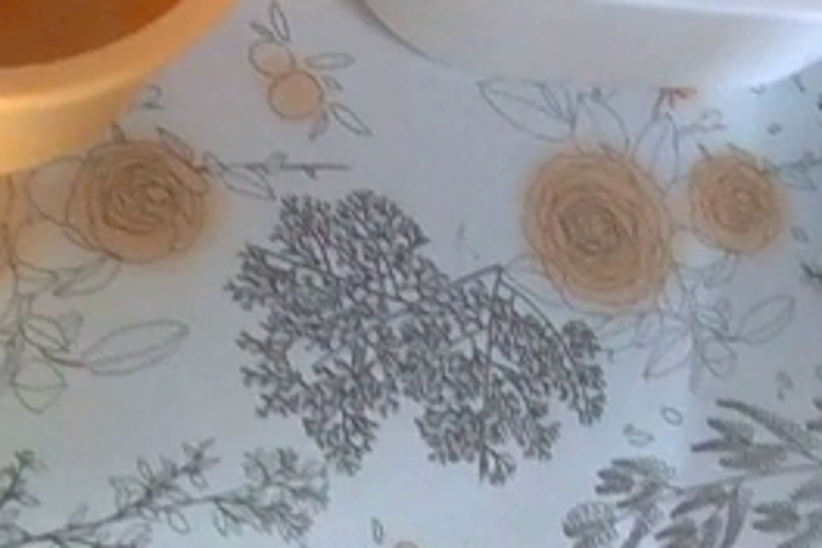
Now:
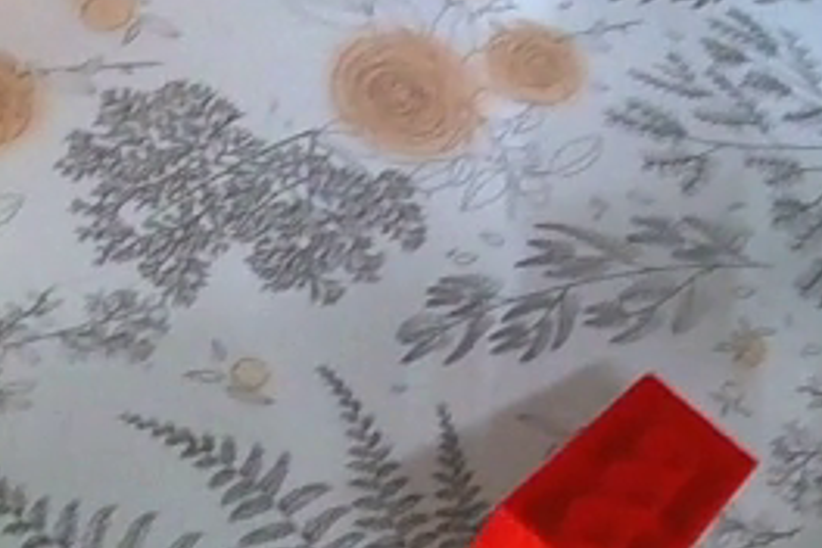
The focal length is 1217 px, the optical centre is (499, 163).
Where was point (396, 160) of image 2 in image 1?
[582, 309]
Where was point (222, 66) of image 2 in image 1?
[412, 177]
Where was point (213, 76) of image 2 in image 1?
[401, 188]
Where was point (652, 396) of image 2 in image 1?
out of view
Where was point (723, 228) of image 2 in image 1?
out of view
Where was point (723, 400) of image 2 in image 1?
out of view
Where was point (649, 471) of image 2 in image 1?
out of view
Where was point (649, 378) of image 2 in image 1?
out of view
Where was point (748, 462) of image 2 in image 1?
out of view
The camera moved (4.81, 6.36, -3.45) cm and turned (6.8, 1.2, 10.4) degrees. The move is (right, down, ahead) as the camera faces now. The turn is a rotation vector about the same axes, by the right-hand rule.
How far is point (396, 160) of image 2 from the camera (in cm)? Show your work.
In image 1: (582, 309)
Lens distortion: small
With the camera's turn undone = (582, 309) rotated by (-6.8, -1.2, -10.4) degrees = (597, 442)
Disparity in y = 442 - 160 = 282 px
Pixels from centre = 442 - 163 = 279 px
Depth = (focal length · move down - pixels from centre · move ahead) / disparity = (1217 · 6.36 - 279 · (-3.45)) / 282 = (7740.12 - (-962.55)) / 282 = 8702.67 / 282 = 30.9 cm
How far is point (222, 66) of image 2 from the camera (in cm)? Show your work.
In image 1: (412, 177)
Lens distortion: small
With the camera's turn undone = (412, 177) rotated by (-6.8, -1.2, -10.4) degrees = (403, 340)
Disparity in y = 340 - 66 = 274 px
Pixels from centre = 340 - 163 = 177 px
Depth = (focal length · move down - pixels from centre · move ahead) / disparity = (1217 · 6.36 - 177 · (-3.45)) / 274 = (7740.12 - (-610.65)) / 274 = 8350.77 / 274 = 30.5 cm
